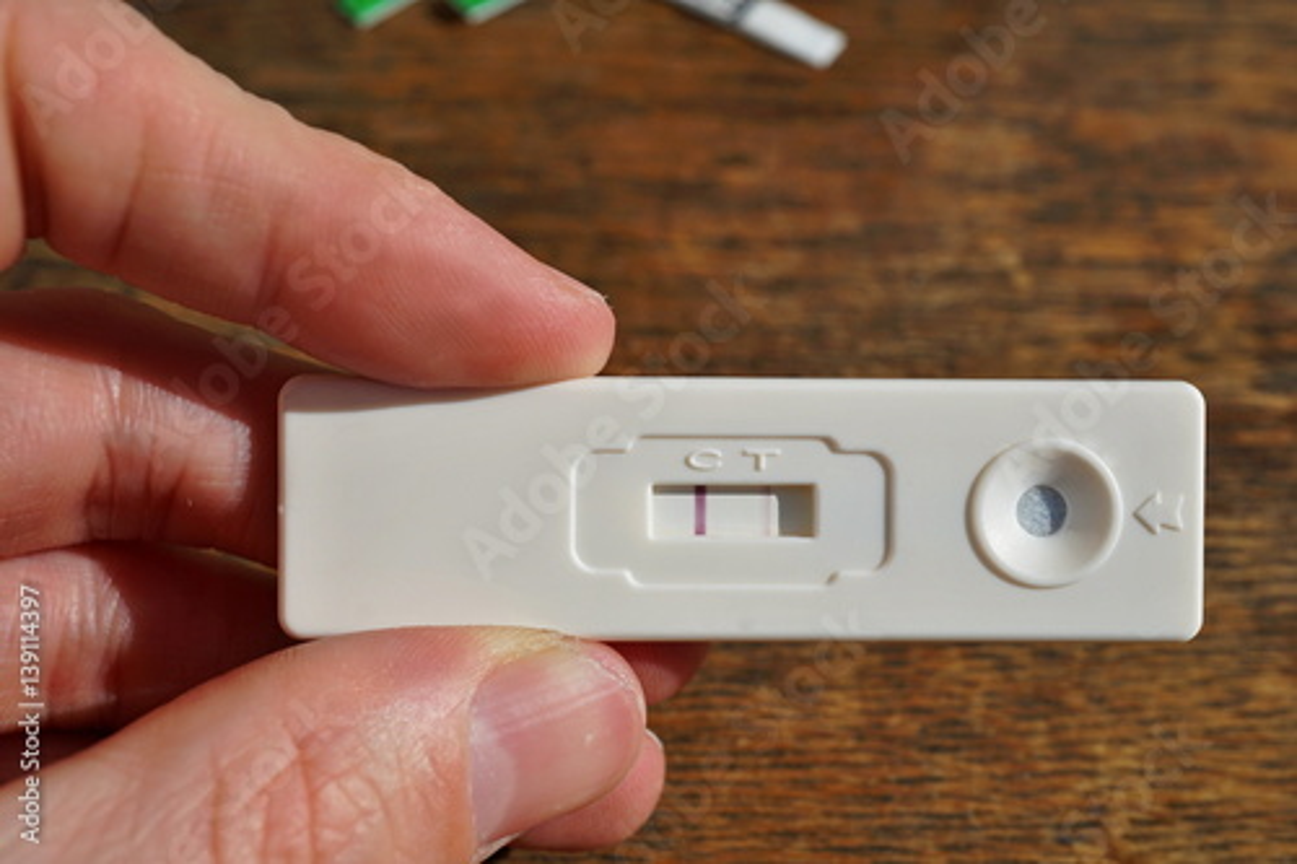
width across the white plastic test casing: 0.02 m
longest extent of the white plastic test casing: 0.07 m
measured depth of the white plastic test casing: 0.17 m
